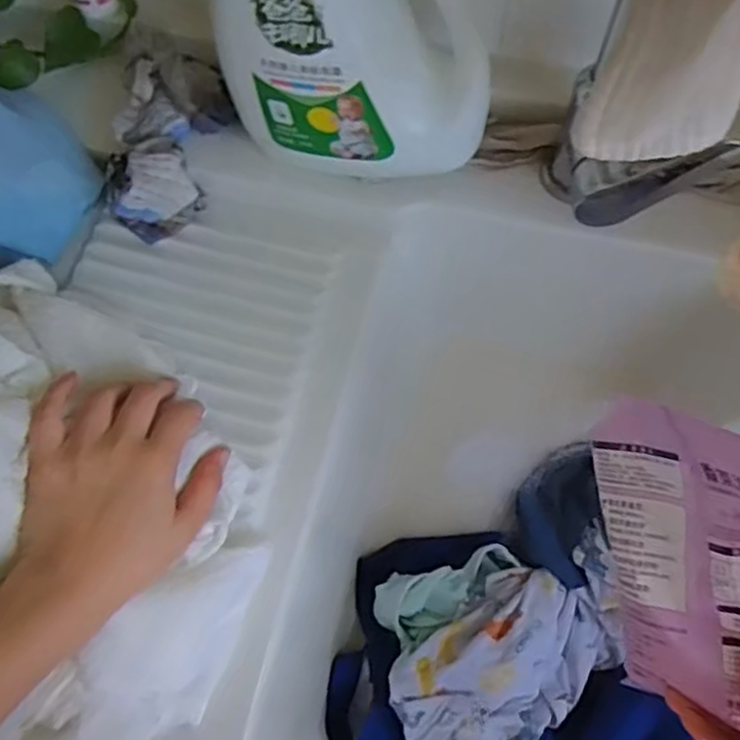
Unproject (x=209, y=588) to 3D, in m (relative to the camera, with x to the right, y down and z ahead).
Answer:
(-0.093, 0.127, 0.422)

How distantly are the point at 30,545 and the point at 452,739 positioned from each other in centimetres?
33.8

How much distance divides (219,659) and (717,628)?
285 millimetres

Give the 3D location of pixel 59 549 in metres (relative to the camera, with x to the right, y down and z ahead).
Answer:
(-0.154, 0.089, 0.367)

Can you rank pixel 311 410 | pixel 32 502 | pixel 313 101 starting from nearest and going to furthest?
pixel 32 502 → pixel 313 101 → pixel 311 410

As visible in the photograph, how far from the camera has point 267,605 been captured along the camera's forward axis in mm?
457

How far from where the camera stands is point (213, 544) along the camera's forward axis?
423 millimetres

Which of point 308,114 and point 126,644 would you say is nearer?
point 126,644

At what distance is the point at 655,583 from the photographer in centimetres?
39.7

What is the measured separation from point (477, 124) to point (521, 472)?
308mm

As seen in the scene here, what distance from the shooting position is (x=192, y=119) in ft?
1.808

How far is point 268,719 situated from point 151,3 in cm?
54.0

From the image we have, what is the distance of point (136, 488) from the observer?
0.390 m

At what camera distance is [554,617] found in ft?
1.860

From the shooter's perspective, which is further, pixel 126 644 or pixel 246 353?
pixel 246 353

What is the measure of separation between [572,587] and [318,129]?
16.02 inches

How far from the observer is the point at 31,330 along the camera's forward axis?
18.33 inches

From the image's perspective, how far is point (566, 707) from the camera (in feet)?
1.838

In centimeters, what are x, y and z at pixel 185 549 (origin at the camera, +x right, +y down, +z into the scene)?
(-10.3, 10.1, 41.0)

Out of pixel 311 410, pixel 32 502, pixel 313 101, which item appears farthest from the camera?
pixel 311 410

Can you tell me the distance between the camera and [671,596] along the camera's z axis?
15.40 inches

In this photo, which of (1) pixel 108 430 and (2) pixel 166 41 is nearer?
(1) pixel 108 430

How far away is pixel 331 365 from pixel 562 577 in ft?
0.861
